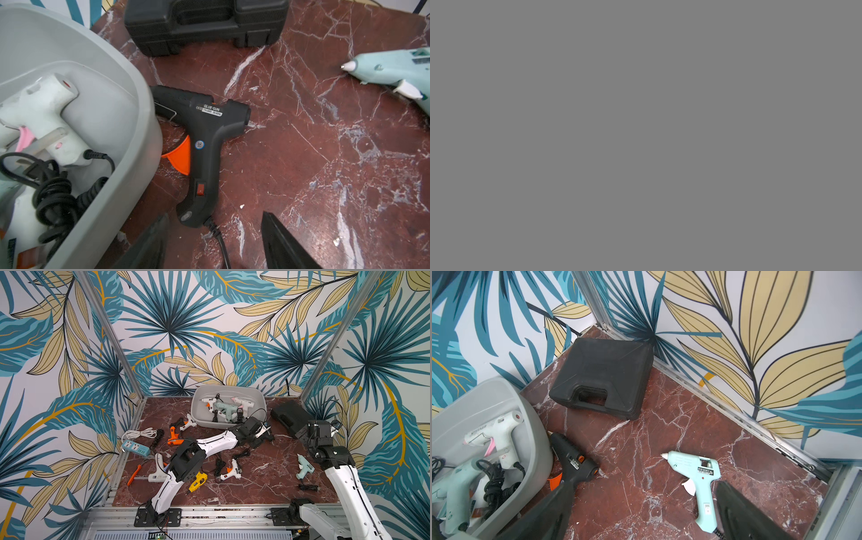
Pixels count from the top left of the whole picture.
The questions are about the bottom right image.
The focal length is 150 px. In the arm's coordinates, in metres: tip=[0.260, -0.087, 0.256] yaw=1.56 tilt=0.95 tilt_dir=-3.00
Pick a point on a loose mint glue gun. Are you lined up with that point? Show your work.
Loose mint glue gun: pixel (697, 475)
Spot straight below the gripper: (667, 487)
Gap right in the image ~ 0.057 m
Gap up in the image ~ 0.019 m
Image right, in the arm's axes = (cos(yaw), sin(yaw)) = (cos(1.56), sin(1.56)) = (0.011, 1.000)
Image up, in the arm's axes = (-sin(yaw), cos(yaw)) = (-1.000, 0.011)
Move = gap right * image right + gap up * image up = 0.057 * (0.011, 1.000) + 0.019 * (-1.000, 0.011) = (-0.018, 0.057) m
Goal = tip + move = (0.260, -0.087) + (-0.018, 0.057) = (0.242, -0.030) m
Length of the move = sqrt((-0.018)**2 + 0.057**2) = 0.060 m
Lined up (within 0.02 m)? 0.060 >= 0.02, so no
